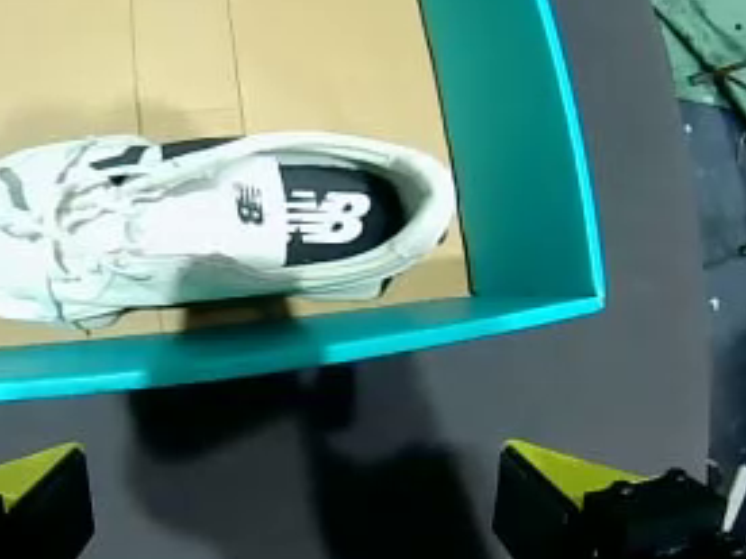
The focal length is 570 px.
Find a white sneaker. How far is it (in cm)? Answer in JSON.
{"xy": [79, 233], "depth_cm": 26.1}
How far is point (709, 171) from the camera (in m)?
1.410
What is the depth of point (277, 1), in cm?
37.5
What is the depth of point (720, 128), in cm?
143.8
